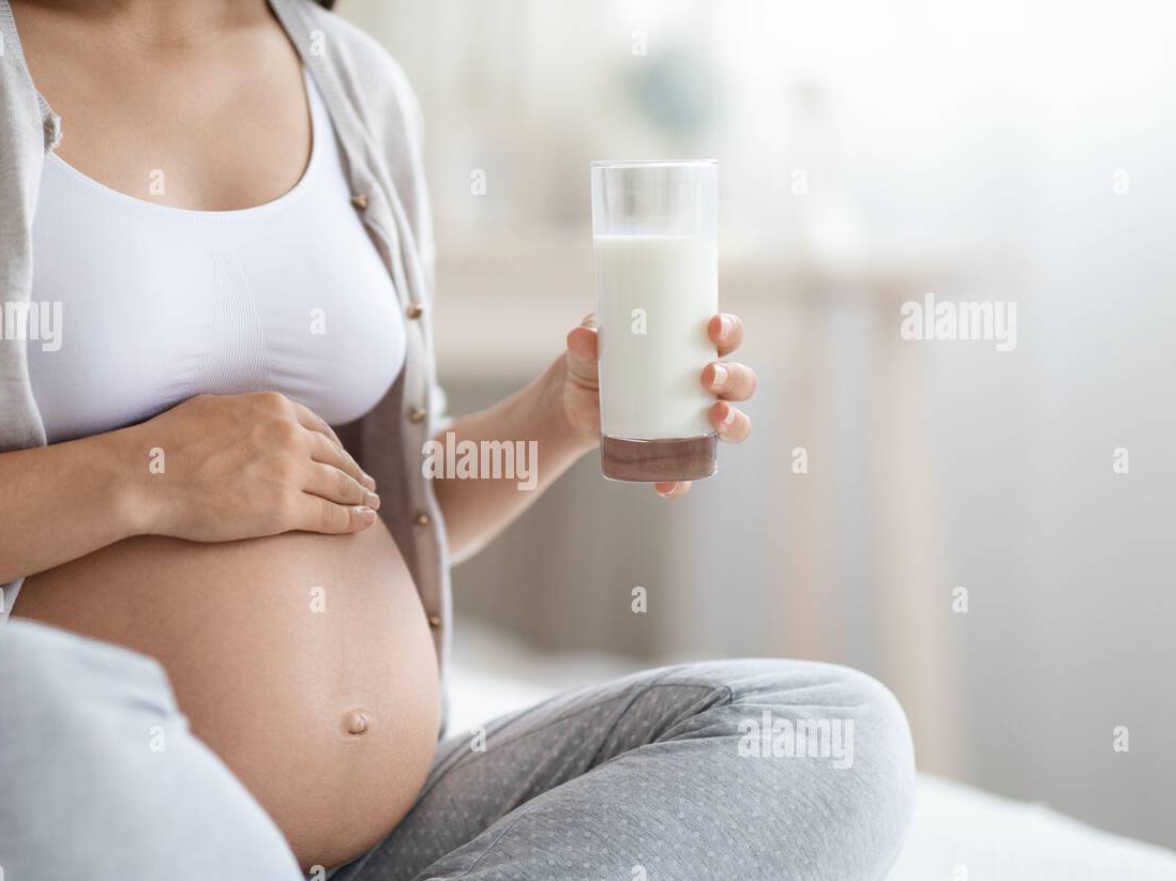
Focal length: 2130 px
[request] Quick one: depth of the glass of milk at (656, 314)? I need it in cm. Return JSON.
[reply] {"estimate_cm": 107.6}
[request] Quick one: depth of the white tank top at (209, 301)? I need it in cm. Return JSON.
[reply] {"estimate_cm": 109.0}
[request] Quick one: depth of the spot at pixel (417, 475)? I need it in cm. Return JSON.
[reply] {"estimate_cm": 122.5}
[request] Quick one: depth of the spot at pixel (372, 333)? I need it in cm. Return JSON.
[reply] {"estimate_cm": 116.0}
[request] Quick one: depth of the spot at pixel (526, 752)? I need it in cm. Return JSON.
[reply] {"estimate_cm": 114.2}
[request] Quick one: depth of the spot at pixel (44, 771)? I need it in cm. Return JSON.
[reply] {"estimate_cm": 83.4}
